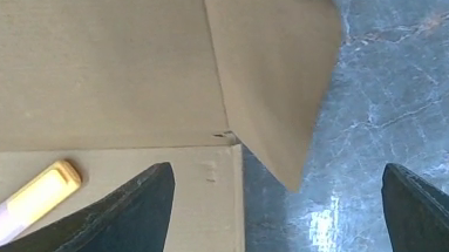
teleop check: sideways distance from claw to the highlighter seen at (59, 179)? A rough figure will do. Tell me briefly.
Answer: About 146 millimeters left.
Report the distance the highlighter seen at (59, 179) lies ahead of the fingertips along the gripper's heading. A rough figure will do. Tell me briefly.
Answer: Looks like 81 millimeters.
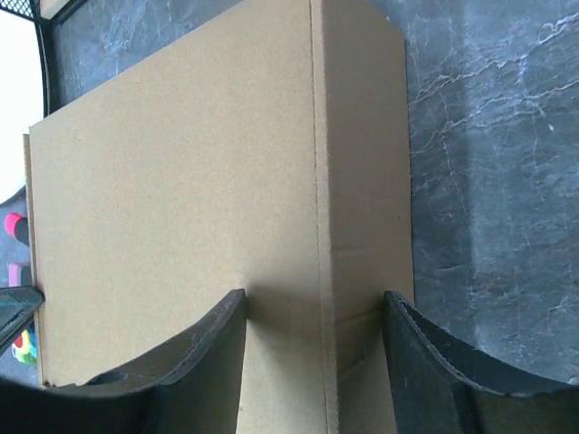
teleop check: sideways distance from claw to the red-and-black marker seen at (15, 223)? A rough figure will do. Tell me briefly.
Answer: About 333 millimeters left.
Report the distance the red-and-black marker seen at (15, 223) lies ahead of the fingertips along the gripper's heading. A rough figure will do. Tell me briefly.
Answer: Looks like 221 millimeters.
